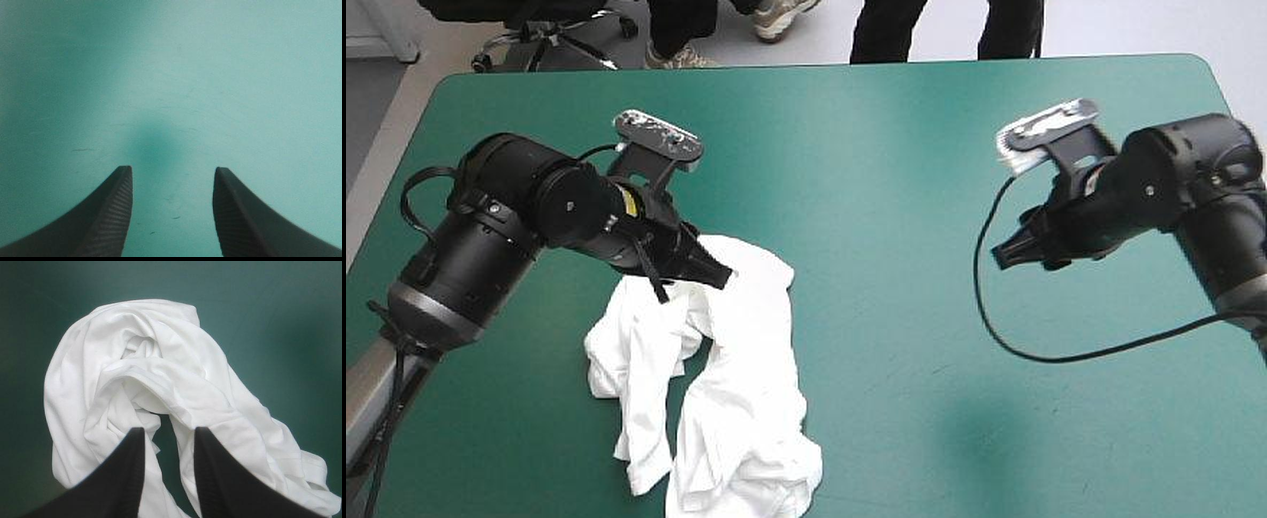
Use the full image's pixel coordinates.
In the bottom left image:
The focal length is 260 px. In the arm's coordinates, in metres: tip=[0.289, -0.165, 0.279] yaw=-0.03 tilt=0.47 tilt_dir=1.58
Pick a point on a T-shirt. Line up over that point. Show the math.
T-shirt: at (161, 368)
Spot straight below the gripper: (173, 421)
Offset right in the picture: about -0.012 m
Offset up in the picture: about 0.058 m
Picture right, in the arm's axes = (cos(yaw), sin(yaw)) = (cos(-0.03), sin(-0.03)) = (1.000, -0.030)
Picture up, in the arm's axes = (-sin(yaw), cos(yaw)) = (0.030, 1.000)
Move = offset right * picture right + offset up * picture up = -0.012 * (1.000, -0.030) + 0.058 * (0.030, 1.000) = (-0.010, 0.058) m
Target = tip + move = (0.289, -0.165) + (-0.010, 0.058) = (0.279, -0.107) m
Distance to move = sqrt((-0.010)^2 + 0.058^2) = 0.059 m
Already lined up (within 0.02 m)? 0.059 >= 0.02, so no
